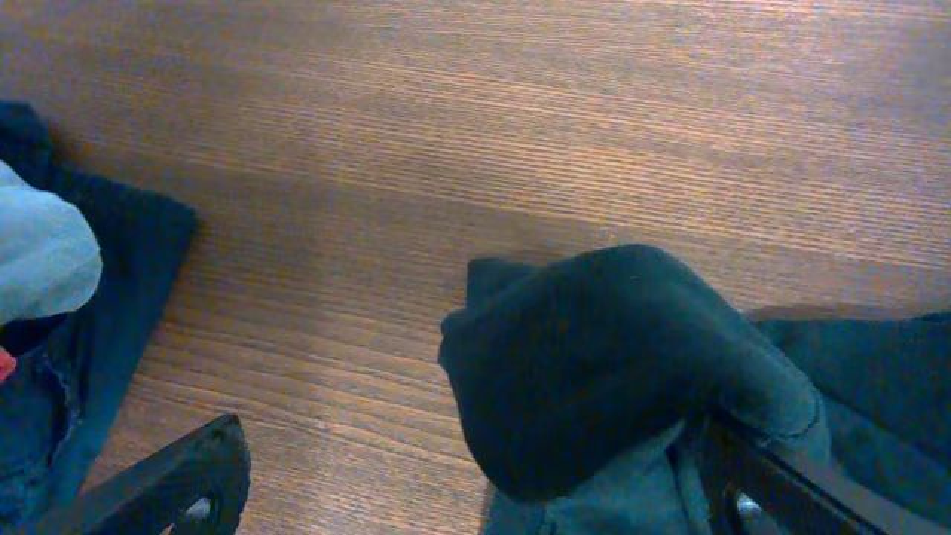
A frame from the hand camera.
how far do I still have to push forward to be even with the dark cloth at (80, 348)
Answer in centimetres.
7.2 centimetres
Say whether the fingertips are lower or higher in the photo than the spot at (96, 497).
higher
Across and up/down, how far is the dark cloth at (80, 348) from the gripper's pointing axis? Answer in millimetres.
143 millimetres to the left, 31 millimetres down
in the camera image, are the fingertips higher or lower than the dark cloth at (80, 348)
lower
